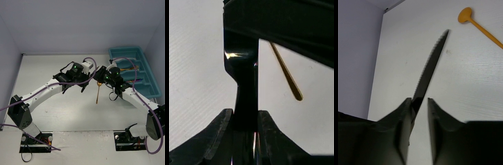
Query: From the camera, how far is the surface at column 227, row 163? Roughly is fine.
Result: Depth: 4in.
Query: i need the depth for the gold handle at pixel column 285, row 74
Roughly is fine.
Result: 13in from the camera.
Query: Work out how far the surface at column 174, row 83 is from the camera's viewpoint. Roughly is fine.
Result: Looks like 12in.
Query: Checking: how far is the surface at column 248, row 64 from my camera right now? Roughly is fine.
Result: Approximately 5in.
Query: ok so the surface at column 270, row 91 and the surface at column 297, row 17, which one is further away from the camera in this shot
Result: The surface at column 270, row 91 is more distant.
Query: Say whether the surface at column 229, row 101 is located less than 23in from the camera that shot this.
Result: yes
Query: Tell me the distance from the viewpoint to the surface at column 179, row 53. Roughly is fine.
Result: Close to 13in.
